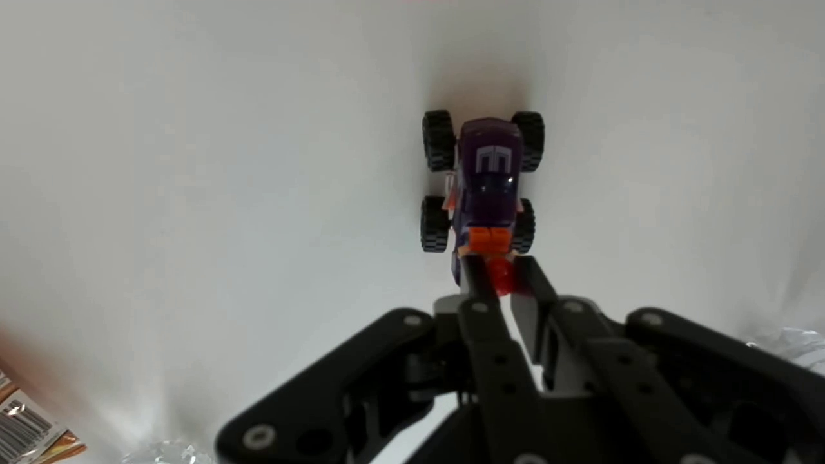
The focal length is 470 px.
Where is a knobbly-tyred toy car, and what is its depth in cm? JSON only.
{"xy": [479, 208], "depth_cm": 19.0}
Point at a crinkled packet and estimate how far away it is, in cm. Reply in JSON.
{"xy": [38, 442], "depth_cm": 23.1}
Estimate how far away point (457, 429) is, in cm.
8.7
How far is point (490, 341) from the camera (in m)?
0.106
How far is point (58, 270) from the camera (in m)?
0.239
